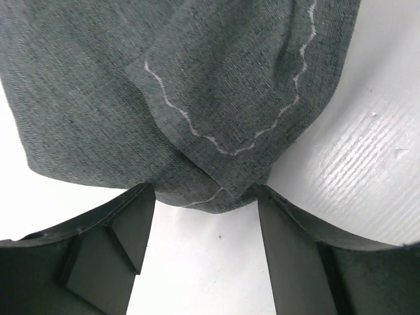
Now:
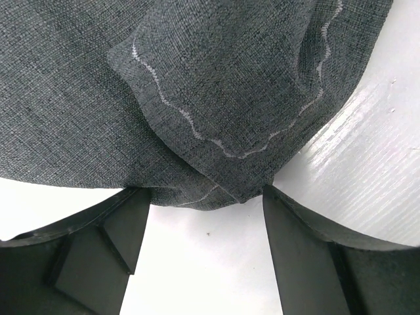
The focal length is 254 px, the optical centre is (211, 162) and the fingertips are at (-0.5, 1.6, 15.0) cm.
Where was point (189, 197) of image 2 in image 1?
[197, 196]
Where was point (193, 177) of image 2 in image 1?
[200, 177]
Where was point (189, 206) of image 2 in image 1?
[199, 206]
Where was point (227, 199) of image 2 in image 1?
[232, 202]
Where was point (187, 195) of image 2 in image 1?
[195, 193]
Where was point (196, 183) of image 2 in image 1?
[203, 183]
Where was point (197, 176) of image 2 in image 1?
[204, 177]
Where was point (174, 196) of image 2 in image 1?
[184, 194]
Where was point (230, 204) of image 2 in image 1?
[236, 207]
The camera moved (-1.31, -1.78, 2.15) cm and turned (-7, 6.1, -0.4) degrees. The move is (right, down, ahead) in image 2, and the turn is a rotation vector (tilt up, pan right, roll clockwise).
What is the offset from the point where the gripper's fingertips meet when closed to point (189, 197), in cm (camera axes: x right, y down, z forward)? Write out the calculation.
Same point in image 1: (197, 196)
Lens distortion: small
Without the rotation = (197, 196) rotated by (7, -6.1, 0.4) degrees = (170, 165)
Disparity in y = 165 − 197 = -32 px
Pixels from centre = 165 − 162 = 3 px
Depth = (focal length × move down − pixels from centre × move ahead) ÷ disparity = (254 × (-1.78) − 3 × 2.15) ÷ (-32) = (-452.12 − 6.45) ÷ (-32) = -458.57 ÷ (-32) = 14.3 cm
Right of the camera = (x − centre x) × depth ÷ focal length = (189 − 211) × 14.3 ÷ 254 = -1.2 cm
Down from the camera = (y − centre y) × depth ÷ focal length = (197 − 162) × 14.3 ÷ 254 = 2.0 cm
From the fingertips = (right, down, depth) − fingertips = (-1.2, 2.0, 14.3) − (-0.5, 1.6, 15.0) = (-0.7, 0.4, -0.7) cm
Would closing now pinch that exact spot? yes
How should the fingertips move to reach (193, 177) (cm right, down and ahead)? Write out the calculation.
Same point in image 1: (200, 177)
Lens distortion: small
Without the rotation = (200, 177) rotated by (7, -6.1, 0.4) degrees = (173, 146)
Disparity in y = 146 − 177 = -31 px
Pixels from centre = 146 − 162 = -16 px
Depth = (focal length × move down − pixels from centre × move ahead) ÷ disparity = (254 × (-1.78) − (-16) × 2.15) ÷ (-31) = (-452.12 − (-34.4)) ÷ (-31) = -417.72 ÷ (-31) = 13.5 cm
Right of the camera = (x − centre x) × depth ÷ focal length = (193 − 211) × 13.5 ÷ 254 = -1.0 cm
Down from the camera = (y − centre y) × depth ÷ focal length = (177 − 162) × 13.5 ÷ 254 = 0.8 cm
From the fingertips = (right, down, depth) − fingertips = (-1.0, 0.8, 13.5) − (-0.5, 1.6, 15.0) = (-0.5, -0.8, -1.5) cm
Would closing now pinch that exact spot? maybe
